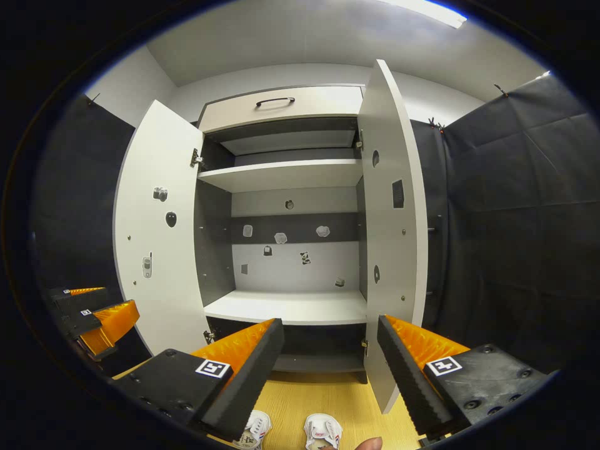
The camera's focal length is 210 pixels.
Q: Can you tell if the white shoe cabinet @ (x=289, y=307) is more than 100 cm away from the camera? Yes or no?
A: no
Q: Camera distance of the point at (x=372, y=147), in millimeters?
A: approximately 361 mm
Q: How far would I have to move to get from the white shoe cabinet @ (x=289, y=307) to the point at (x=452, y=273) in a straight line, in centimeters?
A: approximately 93 cm
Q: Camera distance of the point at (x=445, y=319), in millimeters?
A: approximately 819 mm
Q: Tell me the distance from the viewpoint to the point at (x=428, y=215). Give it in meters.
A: approximately 0.93 m
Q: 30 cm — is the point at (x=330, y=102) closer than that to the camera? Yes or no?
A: no
